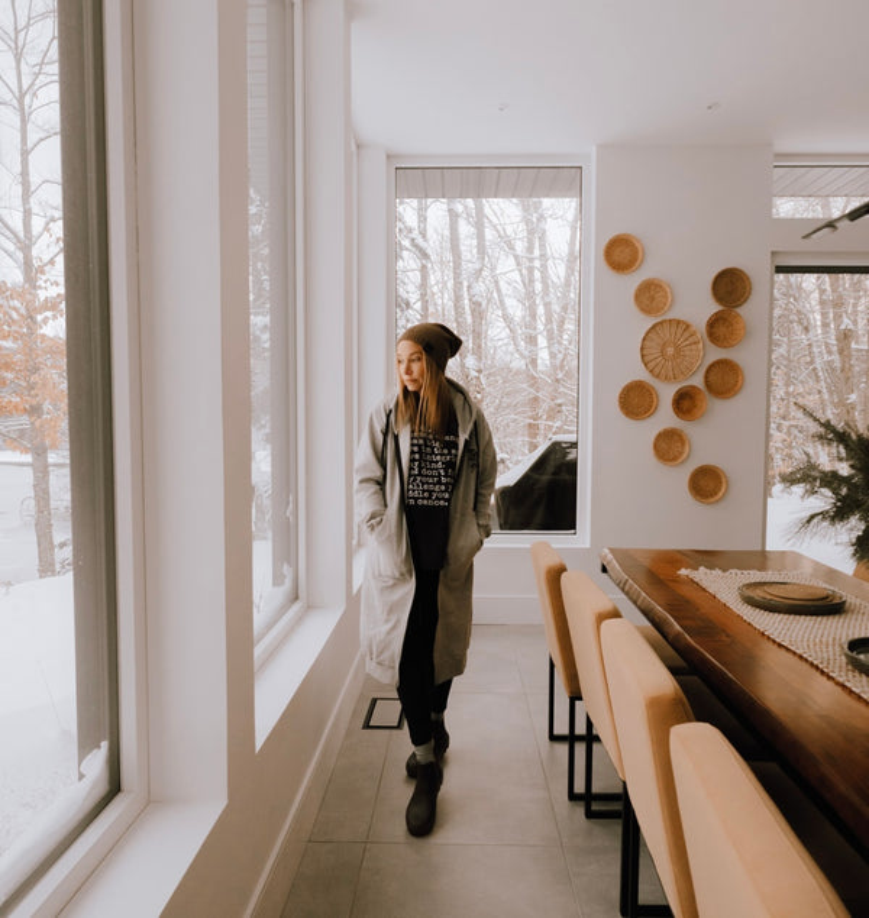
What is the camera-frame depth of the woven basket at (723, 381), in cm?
413.7
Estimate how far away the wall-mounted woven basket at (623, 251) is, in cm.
412.9
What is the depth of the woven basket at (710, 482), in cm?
419.1
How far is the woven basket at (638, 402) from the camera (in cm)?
418.8
